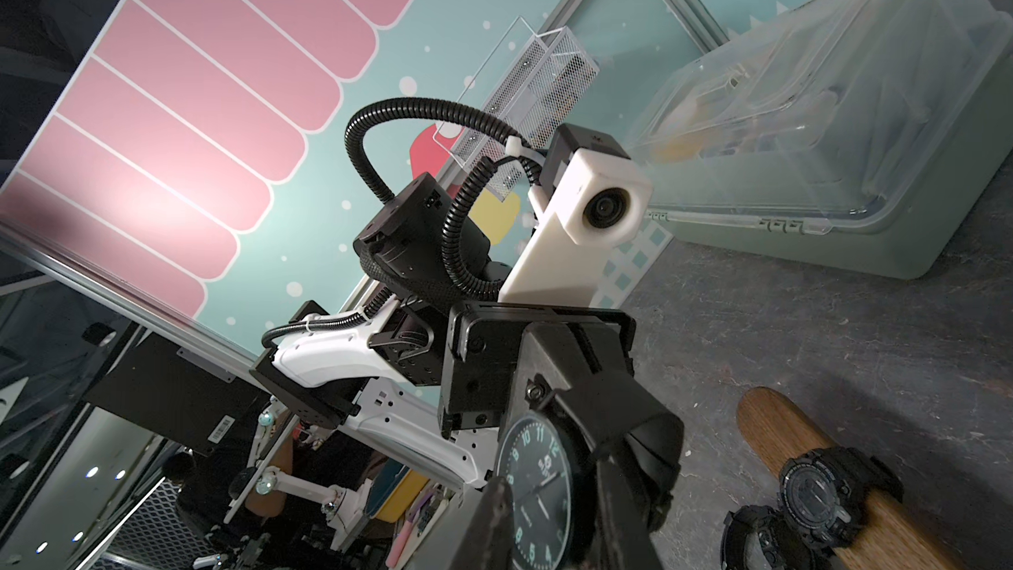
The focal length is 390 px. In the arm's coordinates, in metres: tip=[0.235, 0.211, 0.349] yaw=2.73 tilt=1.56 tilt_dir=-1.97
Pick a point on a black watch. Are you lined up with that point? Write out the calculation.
Black watch: at (828, 479)
Where the gripper would land if lowered vertically: (574, 522)
Gap right in the image ≈ 0.024 m
Gap up in the image ≈ 0.113 m
Image right, in the arm's axes = (cos(yaw), sin(yaw)) = (cos(2.73), sin(2.73)) = (-0.916, 0.400)
Image up, in the arm's axes = (-sin(yaw), cos(yaw)) = (-0.400, -0.916)
Move = gap right × image right + gap up × image up = 0.024 × (-0.916, 0.400) + 0.113 × (-0.400, -0.916) = (-0.067, -0.094) m
Target = tip + move = (0.235, 0.211) + (-0.067, -0.094) = (0.168, 0.117) m
Distance to move = √((-0.067)² + (-0.094)²) = 0.115 m
Lined up (within 0.02 m)? 0.115 ≥ 0.02, so no
